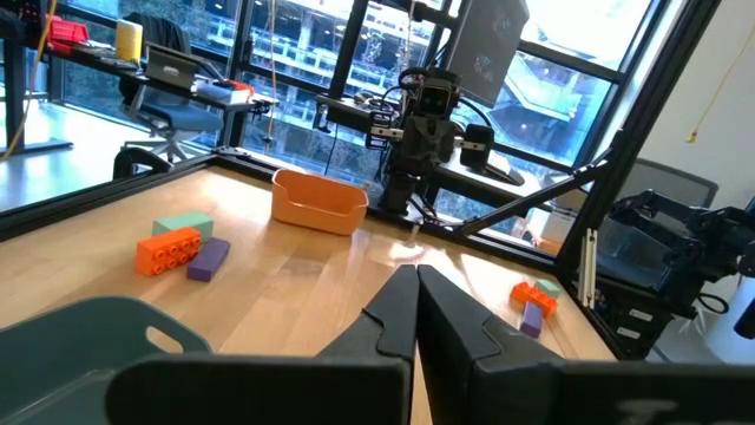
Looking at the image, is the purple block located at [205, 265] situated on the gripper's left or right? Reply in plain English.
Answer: The purple block located at [205, 265] lies to the gripper's left.
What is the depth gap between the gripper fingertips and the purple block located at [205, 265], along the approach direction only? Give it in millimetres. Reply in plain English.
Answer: The axial distance from the jaws to the purple block located at [205, 265] is 273mm.
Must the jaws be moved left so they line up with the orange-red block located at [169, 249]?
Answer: Yes.
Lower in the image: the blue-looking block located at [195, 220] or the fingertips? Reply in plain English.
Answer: In the image, the fingertips appear lower than the blue-looking block located at [195, 220].
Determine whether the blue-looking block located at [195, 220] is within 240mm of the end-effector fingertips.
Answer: No.
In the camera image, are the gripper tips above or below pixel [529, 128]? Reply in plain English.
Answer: In the camera image, the gripper tips are below pixel [529, 128].
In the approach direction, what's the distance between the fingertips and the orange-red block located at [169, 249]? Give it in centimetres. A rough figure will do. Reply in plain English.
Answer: Ignoring sideways offset, the orange-red block located at [169, 249] is ahead of the fingertips along the approach axis by 26cm.
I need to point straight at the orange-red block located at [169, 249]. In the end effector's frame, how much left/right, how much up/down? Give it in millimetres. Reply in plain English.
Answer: Aligning the claw with the orange-red block located at [169, 249] in the gripper's own frame takes 233mm to the left and 113mm down.
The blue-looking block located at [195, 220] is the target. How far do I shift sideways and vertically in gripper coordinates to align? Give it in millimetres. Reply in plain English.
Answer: In the gripper's frame, pointing the fingers straight at the blue-looking block located at [195, 220] calls for a shift of 236mm to the left and 106mm down.
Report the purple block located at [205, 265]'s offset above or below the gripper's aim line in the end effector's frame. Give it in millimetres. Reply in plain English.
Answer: The TCP, moving up or down in the tool frame to center on the purple block located at [205, 265], needs to go 135mm down.
